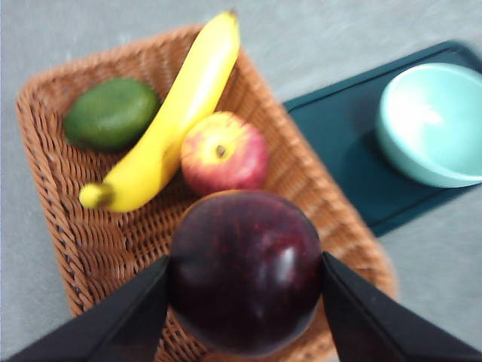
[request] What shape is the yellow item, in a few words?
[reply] Long and slightly curved
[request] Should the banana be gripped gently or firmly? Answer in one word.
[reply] Gently
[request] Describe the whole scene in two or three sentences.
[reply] A brown woven basket on a grey surface holds a banana, a red-and-yellow apple and a dark green oval item. Beside it, a pale green bowl sits on a dark teal tray. A dark, glossy, rounded thing is in the foreground, close to the camera.
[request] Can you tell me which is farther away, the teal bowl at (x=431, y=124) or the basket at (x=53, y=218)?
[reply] The teal bowl.
